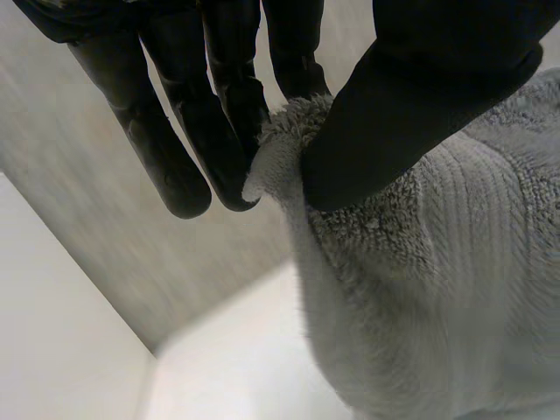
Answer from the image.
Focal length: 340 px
Compared with point (25, 397), point (237, 227) is farther from the lens by 31.4cm.
Compared with point (24, 294), point (172, 271) is farther from the lens by 21.2cm.
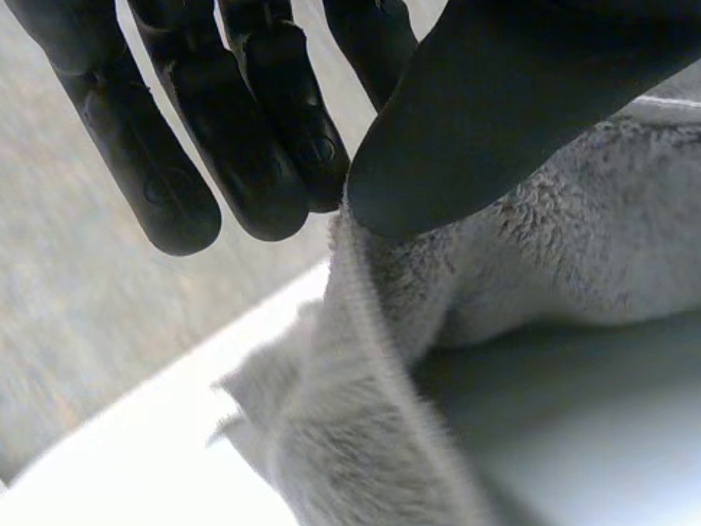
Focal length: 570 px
Compared with point (161, 424), point (0, 435) is farther from the lens by 11.3cm.
